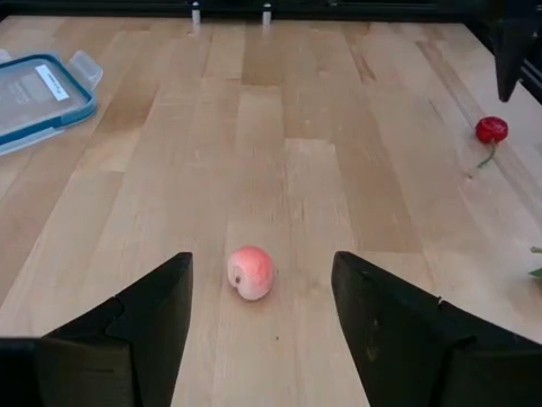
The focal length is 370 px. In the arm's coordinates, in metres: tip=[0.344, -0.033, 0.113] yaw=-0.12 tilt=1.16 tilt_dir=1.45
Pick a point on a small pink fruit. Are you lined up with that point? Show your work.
Small pink fruit: pixel (250, 267)
Where the gripper would land if lowered vertically: below the image
Error right in the image ≈ 0.006 m
Error up in the image ≈ 0.071 m
Image right, in the arm's axes = (cos(yaw), sin(yaw)) = (cos(-0.12), sin(-0.12)) = (0.993, -0.120)
Image up, in the arm's axes = (-sin(yaw), cos(yaw)) = (0.120, 0.993)
Move = error right * image right + error up * image up = 0.006 * (0.993, -0.120) + 0.071 * (0.120, 0.993) = (0.014, 0.070) m
Target = tip + move = (0.344, -0.033) + (0.014, 0.070) = (0.358, 0.037) m
Length of the move = sqrt(0.014^2 + 0.070^2) = 0.071 m
Lined up (within 0.02 m)? 0.071 >= 0.02, so no
